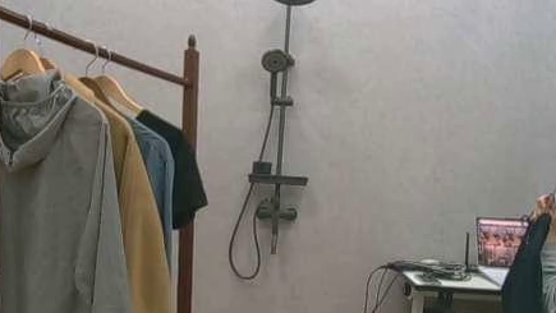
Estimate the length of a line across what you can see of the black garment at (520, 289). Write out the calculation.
Actual span ≈ 12.9 cm
Opposite edges: (502, 288), (541, 291)
Span in the image = √((541 − 502)² + (291 − 288)²) = 39 px
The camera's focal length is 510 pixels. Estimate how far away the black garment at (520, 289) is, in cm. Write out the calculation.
Distance = focal length × actual span ÷ span in the image = 510 × 12.9 ÷ 39 = 168.7 cm
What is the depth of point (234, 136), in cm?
243.6
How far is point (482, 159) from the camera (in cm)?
239.9
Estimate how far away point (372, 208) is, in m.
2.444
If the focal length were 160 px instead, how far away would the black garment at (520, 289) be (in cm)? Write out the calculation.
Distance = focal length × actual span ÷ span in the image = 160 × 12.9 ÷ 39 = 52.9 cm
